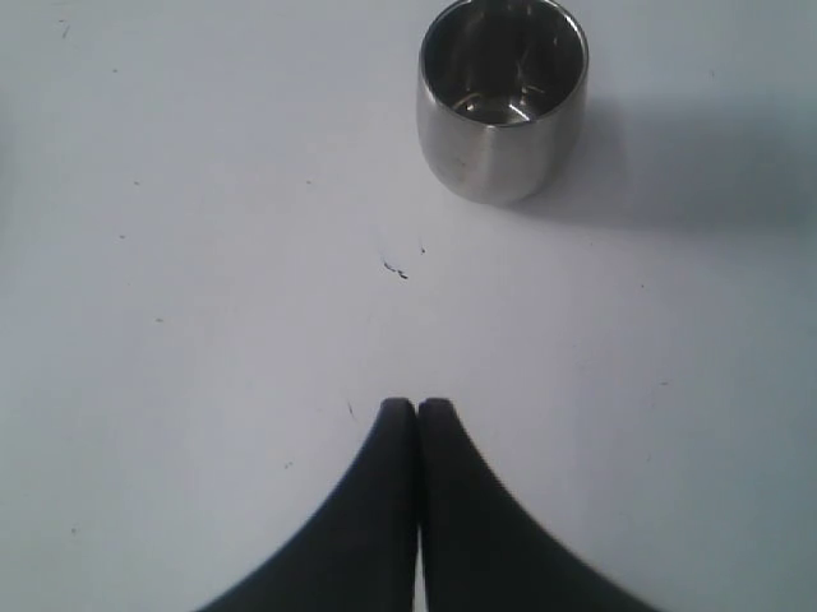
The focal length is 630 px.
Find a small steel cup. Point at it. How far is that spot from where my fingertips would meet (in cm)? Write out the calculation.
Where the fingertips would meet: pixel (415, 445), depth ≈ 12.0 cm
Small steel cup: pixel (503, 63), depth ≈ 29.8 cm
Forward = object depth − fingertip depth = 29.8 − 12.0 = 17.8 cm
Right of the fingertips ≈ 4.4 cm
Down from the fingertips ≈ -13.3 cm
Total distance = √(forward² + right² + down²) = √(17.8² + 4.4² + (-13.3)²) = 22.7 cm
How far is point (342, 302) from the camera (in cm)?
30.5
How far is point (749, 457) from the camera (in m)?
0.261
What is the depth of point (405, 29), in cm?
36.9
